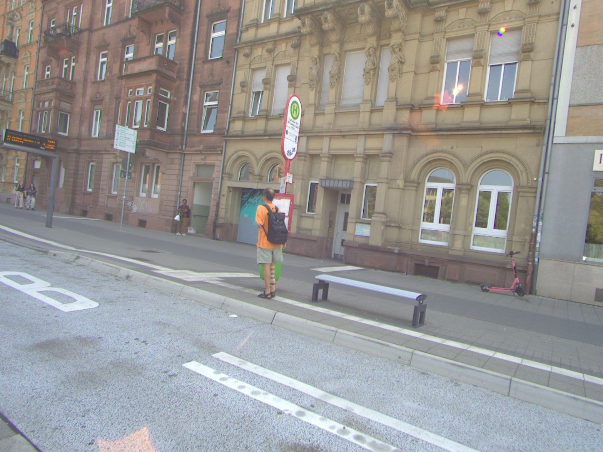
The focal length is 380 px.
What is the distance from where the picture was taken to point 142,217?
21732 millimetres

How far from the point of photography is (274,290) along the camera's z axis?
21.7 feet

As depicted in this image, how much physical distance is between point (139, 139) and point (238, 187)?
617cm

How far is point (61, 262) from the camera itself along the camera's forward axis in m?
8.43

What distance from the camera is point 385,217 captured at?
43.2ft

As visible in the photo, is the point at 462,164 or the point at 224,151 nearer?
the point at 462,164

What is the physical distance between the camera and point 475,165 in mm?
11926

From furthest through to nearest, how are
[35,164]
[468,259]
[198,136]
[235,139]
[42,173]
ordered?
[35,164]
[42,173]
[198,136]
[235,139]
[468,259]

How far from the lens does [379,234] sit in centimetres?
1316

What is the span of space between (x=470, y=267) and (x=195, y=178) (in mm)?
13914

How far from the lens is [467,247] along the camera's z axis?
12100mm

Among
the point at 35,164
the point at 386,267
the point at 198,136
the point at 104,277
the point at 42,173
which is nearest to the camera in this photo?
the point at 104,277

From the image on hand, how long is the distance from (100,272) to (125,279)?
2.73 feet

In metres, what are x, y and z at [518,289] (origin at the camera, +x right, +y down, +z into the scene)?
(6.06, 1.70, 10.16)

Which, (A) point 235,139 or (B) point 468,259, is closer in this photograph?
(B) point 468,259

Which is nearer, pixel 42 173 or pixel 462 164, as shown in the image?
pixel 462 164

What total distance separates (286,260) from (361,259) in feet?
25.3

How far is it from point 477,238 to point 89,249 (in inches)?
458

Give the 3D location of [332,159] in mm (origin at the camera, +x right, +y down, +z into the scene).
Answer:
(1264, -2547, 15045)

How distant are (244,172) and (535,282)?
1335 cm

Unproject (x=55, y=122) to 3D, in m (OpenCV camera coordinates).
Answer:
(-16.20, -6.59, 26.61)

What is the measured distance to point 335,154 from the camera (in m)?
14.8

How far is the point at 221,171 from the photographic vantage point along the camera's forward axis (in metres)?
18.7
